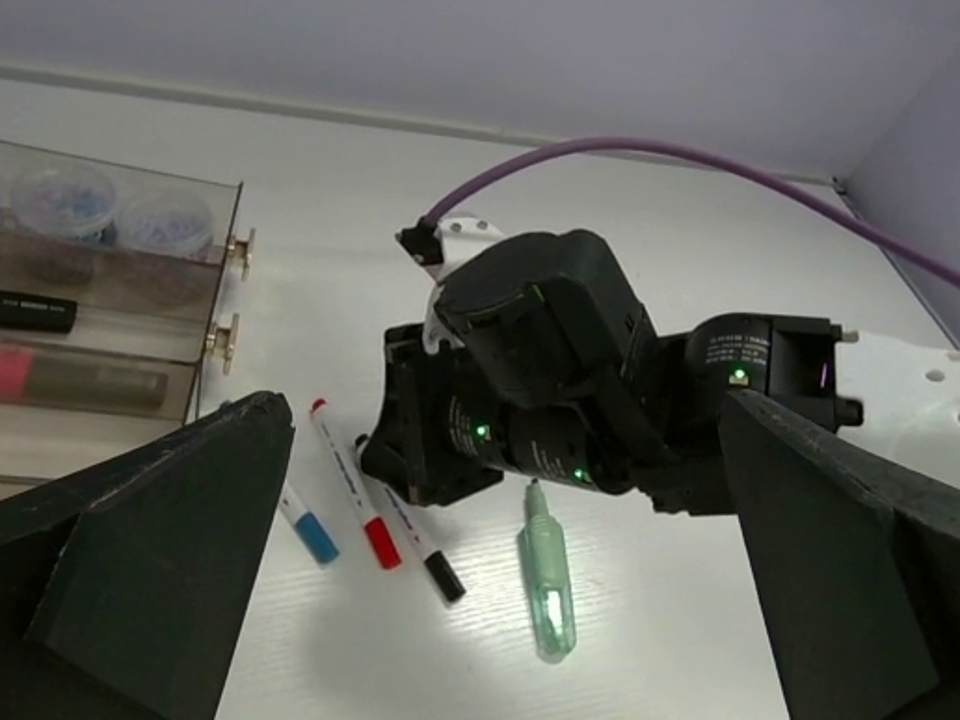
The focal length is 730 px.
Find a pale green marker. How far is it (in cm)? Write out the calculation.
Location: (540, 542)
Edges: (523, 573), (567, 567)
Size in the image = sqrt((567 - 523)^2 + (573 - 567)^2) = 44 px
Real size: about 2.9 cm
Depth = focal length * real size / size in the image = 730 * 2.9 / 44 = 48.1 cm
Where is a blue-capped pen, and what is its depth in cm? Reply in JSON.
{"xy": [313, 536], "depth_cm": 42.5}
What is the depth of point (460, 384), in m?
0.367
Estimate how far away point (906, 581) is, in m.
0.077
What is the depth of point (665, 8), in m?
0.757
